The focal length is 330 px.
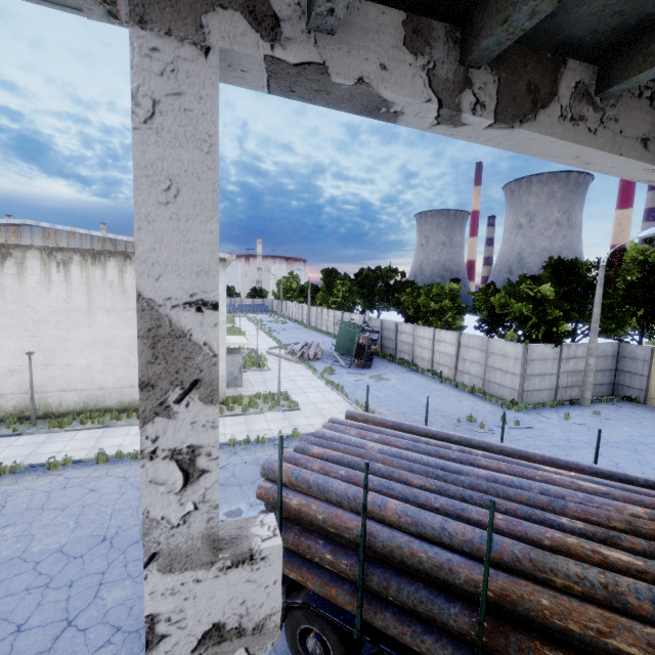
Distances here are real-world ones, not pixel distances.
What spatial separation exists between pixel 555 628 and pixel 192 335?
466 cm

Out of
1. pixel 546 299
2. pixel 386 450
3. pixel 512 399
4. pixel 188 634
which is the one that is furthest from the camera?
pixel 546 299

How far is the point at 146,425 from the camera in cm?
168

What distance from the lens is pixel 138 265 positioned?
5.22ft

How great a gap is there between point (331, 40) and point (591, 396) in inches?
979

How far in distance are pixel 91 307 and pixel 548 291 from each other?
2606 cm

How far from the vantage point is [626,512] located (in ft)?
14.4

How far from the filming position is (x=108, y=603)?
261 inches

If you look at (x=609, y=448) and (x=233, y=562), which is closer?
(x=233, y=562)

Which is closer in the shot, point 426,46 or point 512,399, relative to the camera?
point 426,46

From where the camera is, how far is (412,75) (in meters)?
1.96

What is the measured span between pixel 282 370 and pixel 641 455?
68.9ft

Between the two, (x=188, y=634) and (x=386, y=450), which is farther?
(x=386, y=450)

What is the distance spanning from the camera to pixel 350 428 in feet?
22.7

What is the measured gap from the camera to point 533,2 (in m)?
1.60

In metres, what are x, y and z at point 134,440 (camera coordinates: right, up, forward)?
(-8.02, -4.70, 13.61)

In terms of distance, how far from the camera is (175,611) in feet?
6.05

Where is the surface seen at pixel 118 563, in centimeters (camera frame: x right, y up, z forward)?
(-486, -547, 760)

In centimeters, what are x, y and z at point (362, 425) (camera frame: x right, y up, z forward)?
(77, -212, 710)

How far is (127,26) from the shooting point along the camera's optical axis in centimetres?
201

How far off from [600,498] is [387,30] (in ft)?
19.8

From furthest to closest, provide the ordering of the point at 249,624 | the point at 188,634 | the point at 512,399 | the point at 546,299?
the point at 546,299 > the point at 512,399 > the point at 249,624 > the point at 188,634

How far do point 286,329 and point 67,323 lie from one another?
39.9m
